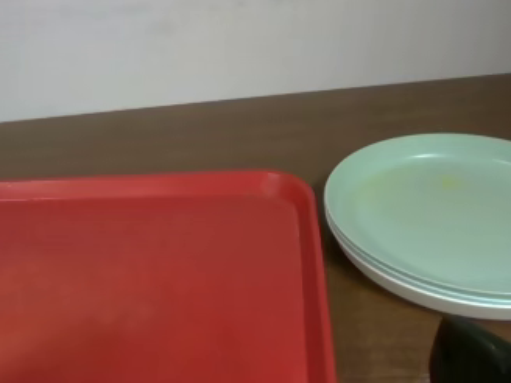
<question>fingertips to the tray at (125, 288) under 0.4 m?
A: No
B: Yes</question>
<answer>B</answer>
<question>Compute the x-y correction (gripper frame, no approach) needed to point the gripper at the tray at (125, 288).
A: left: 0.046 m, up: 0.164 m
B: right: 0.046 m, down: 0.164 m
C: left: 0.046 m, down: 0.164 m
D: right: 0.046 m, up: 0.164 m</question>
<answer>C</answer>
